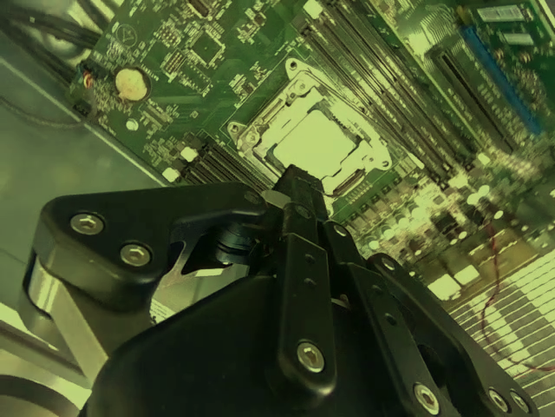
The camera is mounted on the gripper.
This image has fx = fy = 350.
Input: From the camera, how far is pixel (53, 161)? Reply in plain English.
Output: Roughly 0.200 m from the viewpoint.
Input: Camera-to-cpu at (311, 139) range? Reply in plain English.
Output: Around 0.233 m.
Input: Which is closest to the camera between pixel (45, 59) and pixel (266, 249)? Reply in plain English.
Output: Pixel (266, 249) is the nearer one.
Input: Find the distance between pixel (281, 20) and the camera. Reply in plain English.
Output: Roughly 0.206 m from the viewpoint.
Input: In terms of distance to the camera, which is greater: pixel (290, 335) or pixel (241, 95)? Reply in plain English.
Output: That would be pixel (241, 95).
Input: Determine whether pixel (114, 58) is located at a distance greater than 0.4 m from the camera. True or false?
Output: false
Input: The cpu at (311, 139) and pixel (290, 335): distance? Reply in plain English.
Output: approx 0.182 m
